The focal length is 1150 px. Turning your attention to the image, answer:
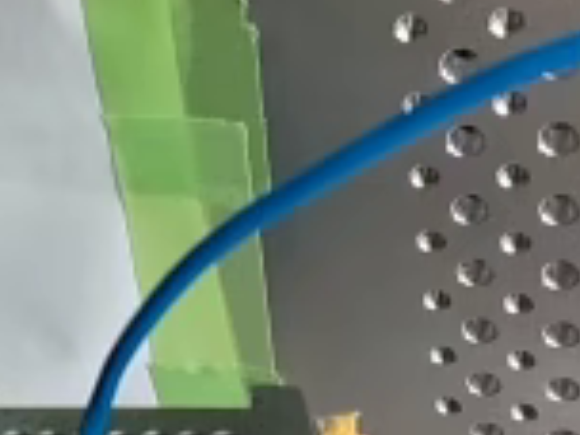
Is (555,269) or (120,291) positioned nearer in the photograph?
(555,269)

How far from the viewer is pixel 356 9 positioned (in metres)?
0.27

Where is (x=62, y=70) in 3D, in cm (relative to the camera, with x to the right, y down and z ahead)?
(-5.9, -3.9, 29.7)

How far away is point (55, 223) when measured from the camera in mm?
333

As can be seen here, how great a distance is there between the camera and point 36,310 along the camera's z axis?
359 millimetres

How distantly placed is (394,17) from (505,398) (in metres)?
0.12

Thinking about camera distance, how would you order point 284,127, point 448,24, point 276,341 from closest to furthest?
point 448,24, point 284,127, point 276,341

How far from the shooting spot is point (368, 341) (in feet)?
1.08

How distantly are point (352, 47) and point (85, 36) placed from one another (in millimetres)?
67

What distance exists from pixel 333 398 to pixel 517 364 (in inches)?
2.17

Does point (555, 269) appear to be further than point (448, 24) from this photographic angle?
Yes

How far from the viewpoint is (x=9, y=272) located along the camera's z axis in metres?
0.35

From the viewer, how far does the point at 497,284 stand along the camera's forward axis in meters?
0.31

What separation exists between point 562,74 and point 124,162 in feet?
0.37

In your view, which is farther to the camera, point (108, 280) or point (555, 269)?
point (108, 280)

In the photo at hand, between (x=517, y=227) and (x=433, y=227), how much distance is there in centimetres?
2.0

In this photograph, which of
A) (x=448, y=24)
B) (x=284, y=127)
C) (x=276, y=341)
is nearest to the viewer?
(x=448, y=24)

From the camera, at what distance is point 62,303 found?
35.3cm

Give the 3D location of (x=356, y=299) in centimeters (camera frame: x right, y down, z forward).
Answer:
(1.8, 2.3, 32.1)

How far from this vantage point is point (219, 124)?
0.968ft

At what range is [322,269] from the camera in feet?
1.04

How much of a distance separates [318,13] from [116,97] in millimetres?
60

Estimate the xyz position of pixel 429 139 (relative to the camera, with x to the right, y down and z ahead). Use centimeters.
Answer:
(3.2, -1.8, 28.4)
